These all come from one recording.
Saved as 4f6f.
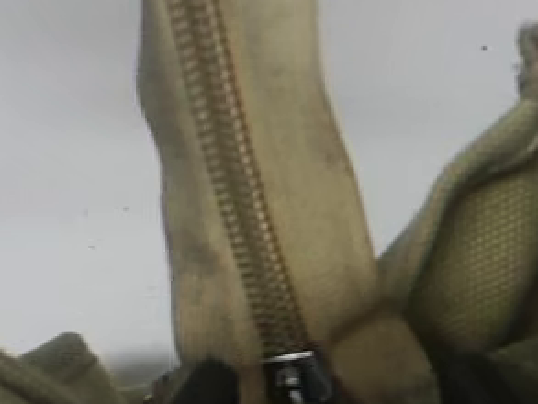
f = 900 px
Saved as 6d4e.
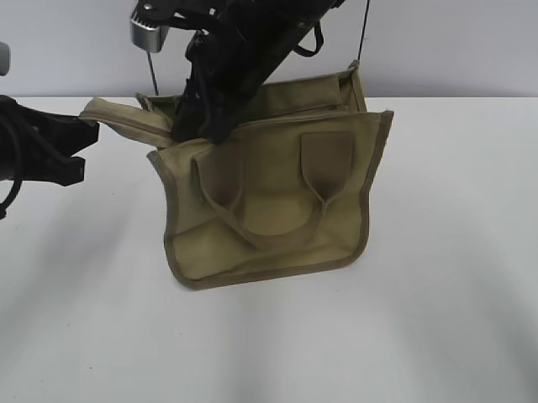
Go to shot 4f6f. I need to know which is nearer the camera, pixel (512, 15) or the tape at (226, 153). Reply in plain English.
Of the tape at (226, 153) and pixel (512, 15), the one nearer the lens is the tape at (226, 153).
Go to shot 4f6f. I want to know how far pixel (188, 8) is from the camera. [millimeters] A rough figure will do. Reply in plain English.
From the lens, pixel (188, 8) is about 112 mm away.
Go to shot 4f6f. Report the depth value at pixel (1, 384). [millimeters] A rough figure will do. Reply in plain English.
Pixel (1, 384) appears at a camera distance of 113 mm.
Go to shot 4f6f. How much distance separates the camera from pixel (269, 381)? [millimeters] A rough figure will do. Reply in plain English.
Pixel (269, 381) sits 114 mm from the camera.
